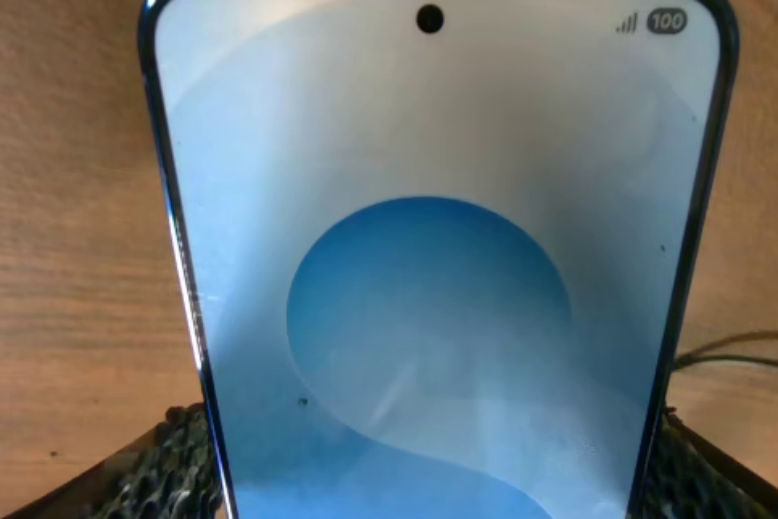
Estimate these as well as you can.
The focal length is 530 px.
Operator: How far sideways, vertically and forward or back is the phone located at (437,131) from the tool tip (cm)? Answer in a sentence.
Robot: Move the gripper 0.0cm right, 5.6cm up and 0.0cm forward.
